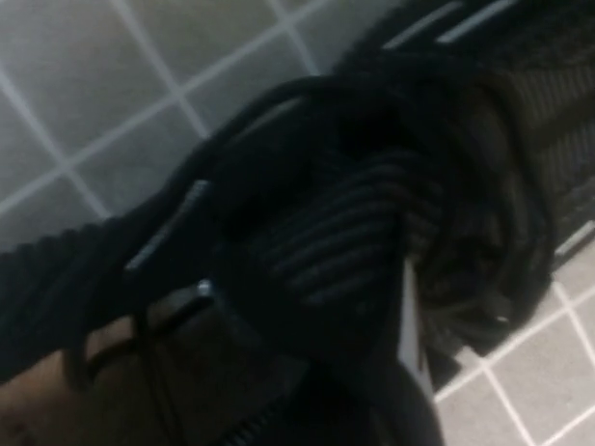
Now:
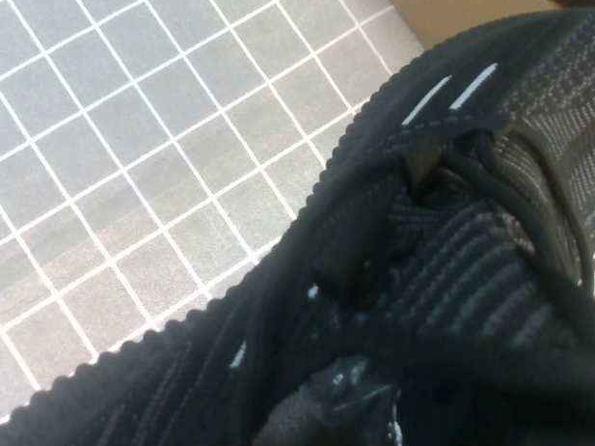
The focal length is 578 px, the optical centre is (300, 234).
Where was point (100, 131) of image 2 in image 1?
out of view
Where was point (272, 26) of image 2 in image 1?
out of view
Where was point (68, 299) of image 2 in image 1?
out of view
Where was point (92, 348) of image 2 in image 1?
out of view
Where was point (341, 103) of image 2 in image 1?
out of view
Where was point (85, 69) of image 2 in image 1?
out of view
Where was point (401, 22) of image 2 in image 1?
out of view
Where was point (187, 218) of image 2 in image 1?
out of view
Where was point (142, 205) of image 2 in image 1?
out of view
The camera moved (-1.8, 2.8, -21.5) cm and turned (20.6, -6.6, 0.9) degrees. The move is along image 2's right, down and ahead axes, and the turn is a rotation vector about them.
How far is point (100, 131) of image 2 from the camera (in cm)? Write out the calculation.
In image 1: out of view, so can't triangulate
Depth ~ 39.3 cm
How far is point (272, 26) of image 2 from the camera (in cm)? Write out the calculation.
In image 1: out of view, so can't triangulate
Depth ~ 41.8 cm
